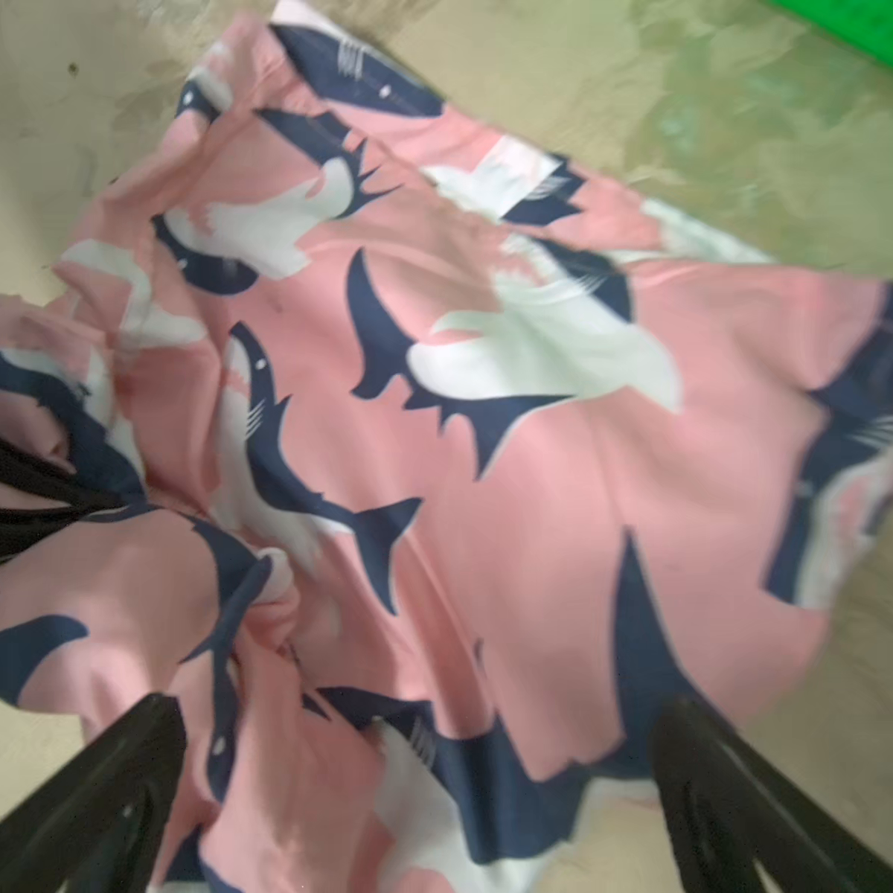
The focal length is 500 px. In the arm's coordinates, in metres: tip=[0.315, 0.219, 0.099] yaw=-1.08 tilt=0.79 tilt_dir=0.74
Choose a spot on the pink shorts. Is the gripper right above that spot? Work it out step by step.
Pink shorts: pixel (522, 478)
Going straight down, the gripper lands at: (475, 677)
Gap right in the image ≈ 0.019 m
Gap up in the image ≈ 0.060 m
Image right, in the arm's axes = (cos(yaw), sin(yaw)) = (cos(-1.08), sin(-1.08)) = (0.471, -0.882)
Image up, in the arm's axes = (-sin(yaw), cos(yaw)) = (0.882, 0.471)
Move = gap right · image right + gap up · image up = 0.019 · (0.471, -0.882) + 0.060 · (0.882, 0.471) = (0.062, 0.012) m
Goal = tip + move = (0.315, 0.219) + (0.062, 0.012) = (0.377, 0.231) m
Length of the move = √(0.062² + 0.012²) = 0.063 m
Lined up (within 0.02 m)? 0.063 ≥ 0.02, so no
